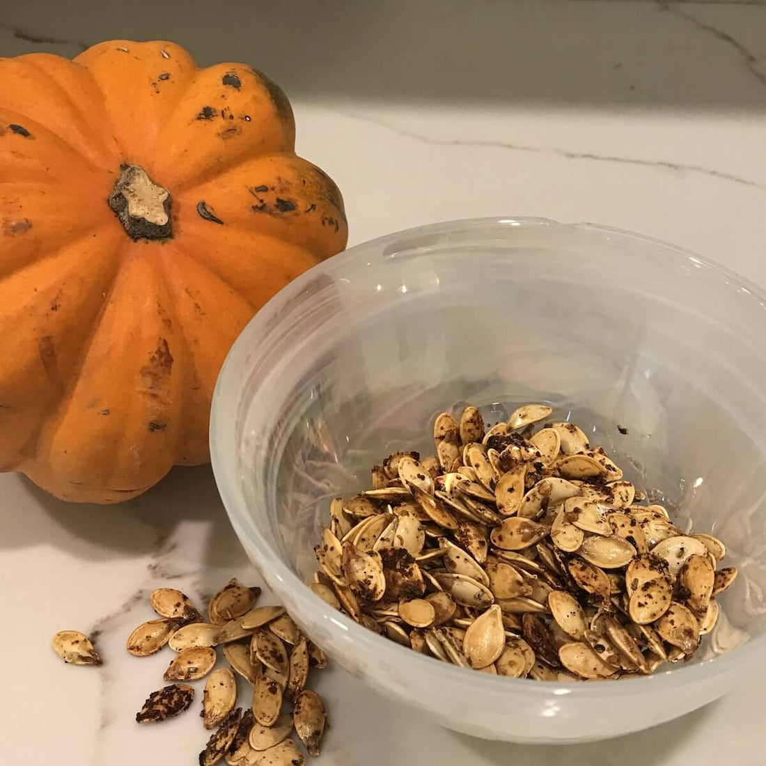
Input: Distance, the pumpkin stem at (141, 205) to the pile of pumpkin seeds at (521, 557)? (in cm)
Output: 14.2 cm
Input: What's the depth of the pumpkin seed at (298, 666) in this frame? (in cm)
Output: 34.9 cm
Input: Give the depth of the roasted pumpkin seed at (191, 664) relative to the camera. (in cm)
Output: 35.4 cm
